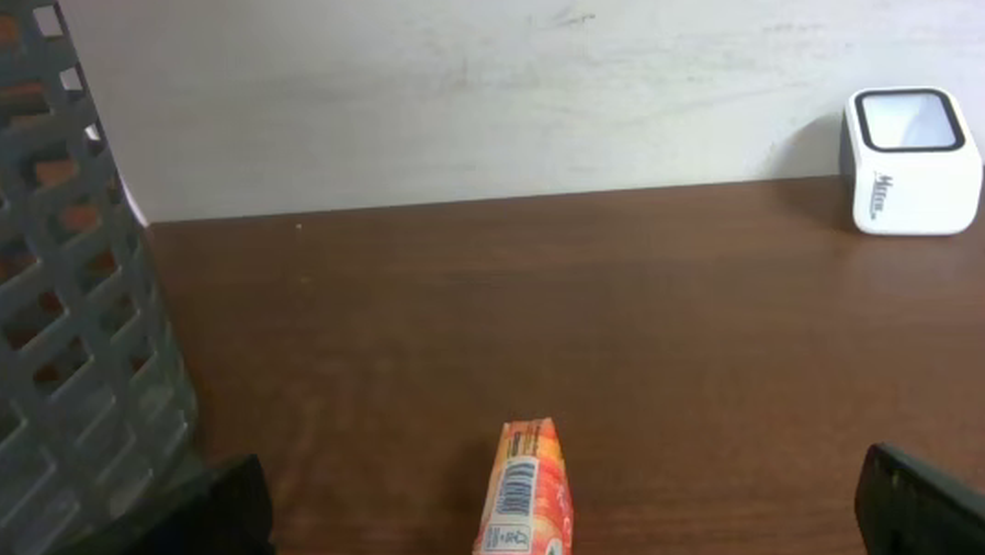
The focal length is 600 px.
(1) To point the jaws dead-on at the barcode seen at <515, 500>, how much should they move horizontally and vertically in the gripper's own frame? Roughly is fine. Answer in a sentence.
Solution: The sideways and vertical offset from the gripper's axis to the barcode seen at <515, 500> is 2 cm to the left and 11 cm down.
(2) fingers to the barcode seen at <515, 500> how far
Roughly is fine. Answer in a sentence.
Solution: The distance separating the barcode seen at <515, 500> from the fingertips is 15 cm.
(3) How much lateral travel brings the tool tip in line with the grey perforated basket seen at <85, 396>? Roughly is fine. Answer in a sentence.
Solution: Lining my fingers up with the grey perforated basket seen at <85, 396> takes a sideways move of 19 cm to the left.
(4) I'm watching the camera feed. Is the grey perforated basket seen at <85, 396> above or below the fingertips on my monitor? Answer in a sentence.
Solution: In the picture, the grey perforated basket seen at <85, 396> is above the fingertips.
